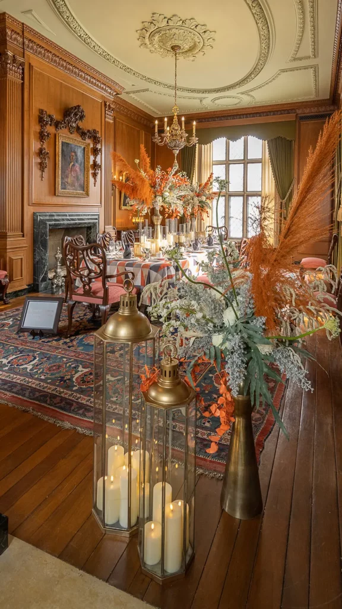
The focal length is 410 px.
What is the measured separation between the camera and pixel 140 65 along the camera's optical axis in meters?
6.52

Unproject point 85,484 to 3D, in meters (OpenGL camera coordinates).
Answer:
(-0.37, -0.77, -1.76)

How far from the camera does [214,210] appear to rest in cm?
1103

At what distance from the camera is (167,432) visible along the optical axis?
1.32m

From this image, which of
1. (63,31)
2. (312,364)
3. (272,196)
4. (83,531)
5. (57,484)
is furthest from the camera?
(272,196)

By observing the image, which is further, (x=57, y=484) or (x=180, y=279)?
(x=57, y=484)

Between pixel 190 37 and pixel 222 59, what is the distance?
2.82 ft

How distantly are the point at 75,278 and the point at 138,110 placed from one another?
19.6ft

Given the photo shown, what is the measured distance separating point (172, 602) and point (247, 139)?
30.9ft

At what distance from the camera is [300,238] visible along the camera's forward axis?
42.9 inches

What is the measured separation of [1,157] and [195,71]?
3433 millimetres

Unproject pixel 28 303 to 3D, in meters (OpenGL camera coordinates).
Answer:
(-1.38, 0.01, -3.98)

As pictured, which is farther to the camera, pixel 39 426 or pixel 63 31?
pixel 63 31

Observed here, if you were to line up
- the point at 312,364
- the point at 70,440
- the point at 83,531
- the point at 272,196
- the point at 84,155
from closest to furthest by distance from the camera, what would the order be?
the point at 83,531
the point at 70,440
the point at 312,364
the point at 84,155
the point at 272,196

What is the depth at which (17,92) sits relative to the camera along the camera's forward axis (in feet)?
18.2

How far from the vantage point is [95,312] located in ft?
15.2

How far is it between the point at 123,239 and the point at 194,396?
6.17m

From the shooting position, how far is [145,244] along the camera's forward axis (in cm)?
474

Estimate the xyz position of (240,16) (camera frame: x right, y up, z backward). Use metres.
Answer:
(0.84, 3.47, -4.96)

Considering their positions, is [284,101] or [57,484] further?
[284,101]

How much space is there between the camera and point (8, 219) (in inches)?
219

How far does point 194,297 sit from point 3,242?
485cm

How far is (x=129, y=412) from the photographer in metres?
1.39
